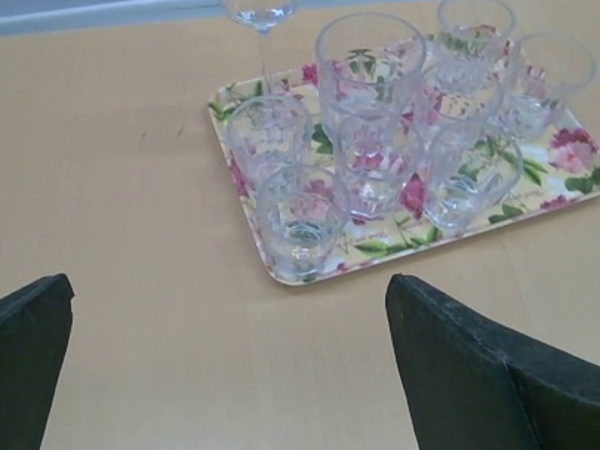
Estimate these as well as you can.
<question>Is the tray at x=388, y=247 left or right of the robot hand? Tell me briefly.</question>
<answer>Pretty sure it's right.</answer>
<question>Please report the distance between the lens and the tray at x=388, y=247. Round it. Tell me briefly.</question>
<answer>Around 45 cm.</answer>
